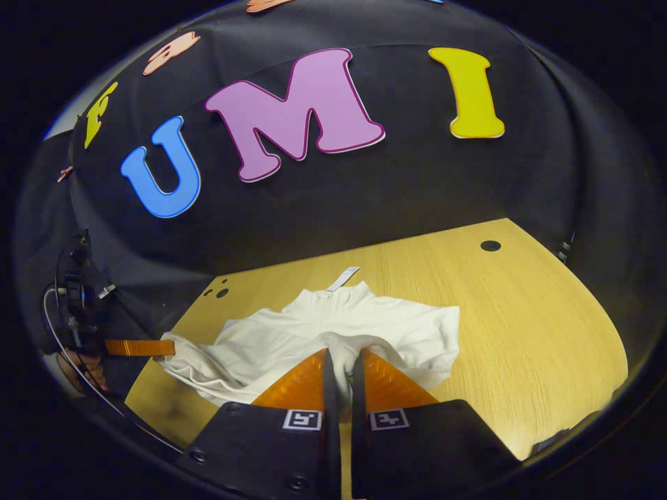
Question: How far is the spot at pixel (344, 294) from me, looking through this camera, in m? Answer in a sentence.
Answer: The spot at pixel (344, 294) has a depth from the camera of 0.487 m.

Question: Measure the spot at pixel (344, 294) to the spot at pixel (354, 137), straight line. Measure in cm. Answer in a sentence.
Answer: The 3D distance between the spot at pixel (344, 294) and the spot at pixel (354, 137) comes to 40.5 cm.

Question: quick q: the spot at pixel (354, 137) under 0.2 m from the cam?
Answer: Nope

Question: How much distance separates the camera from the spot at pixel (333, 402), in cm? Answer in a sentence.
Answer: From the lens, the spot at pixel (333, 402) is about 7.8 cm away.

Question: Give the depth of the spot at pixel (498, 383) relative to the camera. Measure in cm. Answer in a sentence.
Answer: From the lens, the spot at pixel (498, 383) is about 19.1 cm away.

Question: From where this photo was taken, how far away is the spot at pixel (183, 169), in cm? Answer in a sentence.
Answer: The distance from the camera to the spot at pixel (183, 169) is 47.4 cm.

